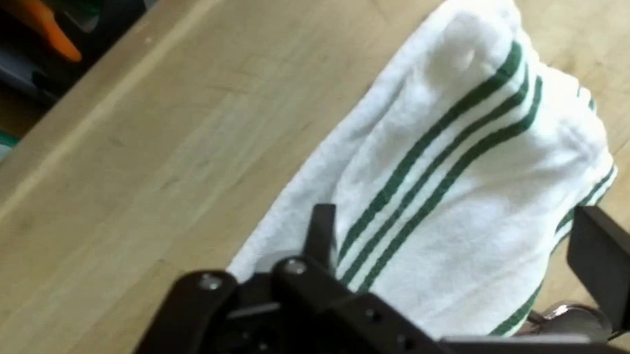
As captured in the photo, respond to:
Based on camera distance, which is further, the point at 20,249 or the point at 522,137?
the point at 522,137

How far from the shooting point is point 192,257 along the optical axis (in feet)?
0.56

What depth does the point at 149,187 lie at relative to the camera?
5.90 inches

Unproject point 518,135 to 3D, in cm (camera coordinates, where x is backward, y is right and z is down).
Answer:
(-17.8, 7.5, -1.5)

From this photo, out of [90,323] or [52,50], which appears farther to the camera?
[52,50]

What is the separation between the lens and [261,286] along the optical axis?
0.12 metres

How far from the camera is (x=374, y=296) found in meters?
0.10

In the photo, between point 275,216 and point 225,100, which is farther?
point 275,216

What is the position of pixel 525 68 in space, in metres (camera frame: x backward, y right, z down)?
(-0.165, 0.072, -0.037)

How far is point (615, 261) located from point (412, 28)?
9.2 cm

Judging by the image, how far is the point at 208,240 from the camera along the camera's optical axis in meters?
0.17

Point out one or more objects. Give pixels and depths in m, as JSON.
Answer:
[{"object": "metal spoon", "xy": [573, 322], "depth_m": 0.305}]

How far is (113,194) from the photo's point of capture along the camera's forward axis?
147mm

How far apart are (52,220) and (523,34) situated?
0.16 m

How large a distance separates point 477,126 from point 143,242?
11.8cm

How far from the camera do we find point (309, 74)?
15.3 cm

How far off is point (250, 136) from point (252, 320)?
61 millimetres

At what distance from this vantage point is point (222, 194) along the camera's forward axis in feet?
0.53
